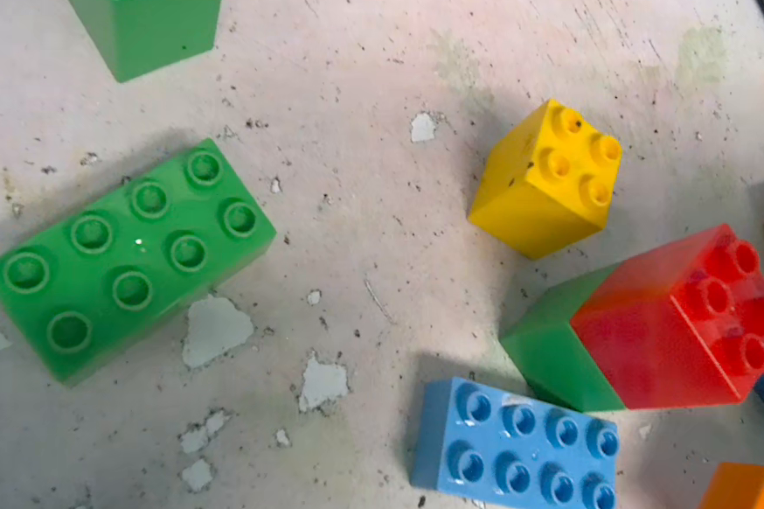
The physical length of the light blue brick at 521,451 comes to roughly 66 mm.
